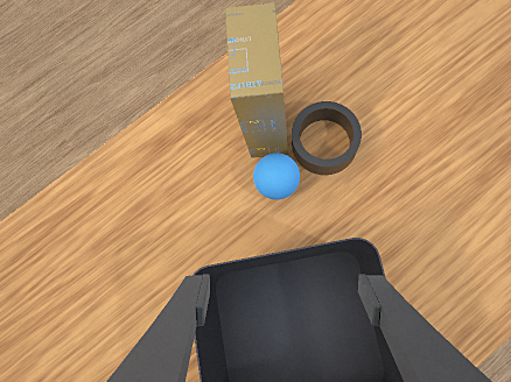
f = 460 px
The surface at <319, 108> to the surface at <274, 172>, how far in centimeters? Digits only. 11.9
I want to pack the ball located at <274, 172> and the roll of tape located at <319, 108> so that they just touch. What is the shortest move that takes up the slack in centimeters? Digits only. 1.0
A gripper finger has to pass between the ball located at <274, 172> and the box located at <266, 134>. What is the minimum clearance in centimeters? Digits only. 0.7
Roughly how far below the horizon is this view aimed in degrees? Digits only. 77
